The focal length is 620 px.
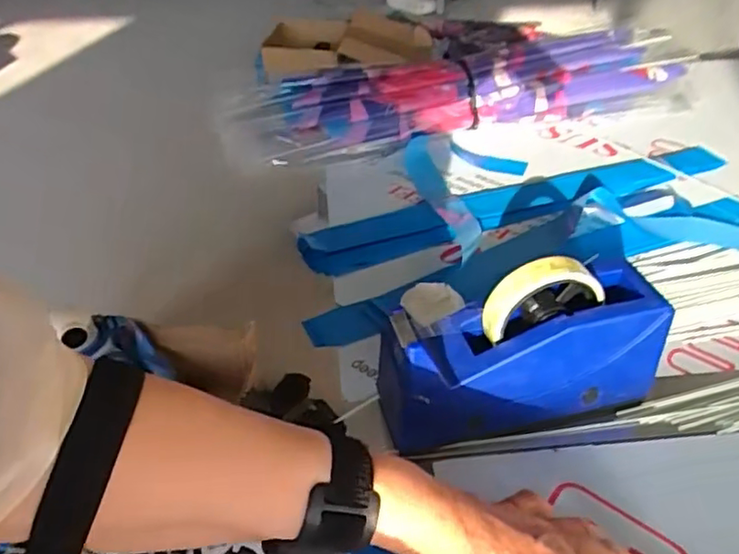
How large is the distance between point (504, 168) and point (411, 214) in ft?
0.560

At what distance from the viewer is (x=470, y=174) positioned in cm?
76.0

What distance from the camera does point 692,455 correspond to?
0.459 metres

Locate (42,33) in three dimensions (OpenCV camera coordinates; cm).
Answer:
(-120.0, -89.5, 229.0)

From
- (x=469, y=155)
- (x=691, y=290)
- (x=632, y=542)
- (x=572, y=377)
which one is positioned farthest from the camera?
(x=469, y=155)

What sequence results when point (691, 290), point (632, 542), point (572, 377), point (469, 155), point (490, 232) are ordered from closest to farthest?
point (632, 542), point (572, 377), point (691, 290), point (490, 232), point (469, 155)

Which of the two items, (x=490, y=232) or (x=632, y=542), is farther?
(x=490, y=232)

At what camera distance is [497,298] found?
1.412ft

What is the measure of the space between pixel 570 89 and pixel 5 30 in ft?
7.484

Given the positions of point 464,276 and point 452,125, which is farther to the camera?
point 452,125

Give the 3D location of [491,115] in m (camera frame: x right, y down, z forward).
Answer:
(0.164, -0.217, 0.837)

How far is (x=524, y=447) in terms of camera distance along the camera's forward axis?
46.3cm

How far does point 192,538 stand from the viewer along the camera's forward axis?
0.277m

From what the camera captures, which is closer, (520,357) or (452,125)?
(520,357)

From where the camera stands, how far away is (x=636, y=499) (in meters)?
0.436

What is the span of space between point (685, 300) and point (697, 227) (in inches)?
5.01

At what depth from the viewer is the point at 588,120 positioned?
0.869 meters

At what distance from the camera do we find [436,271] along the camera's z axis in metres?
0.628

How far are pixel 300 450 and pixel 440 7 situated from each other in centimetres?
263.7

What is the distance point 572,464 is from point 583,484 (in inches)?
0.68

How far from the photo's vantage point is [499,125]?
0.846 m

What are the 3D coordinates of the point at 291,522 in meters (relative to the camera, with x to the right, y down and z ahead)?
(-0.036, 0.113, 0.286)

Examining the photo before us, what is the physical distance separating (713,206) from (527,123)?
0.265 meters
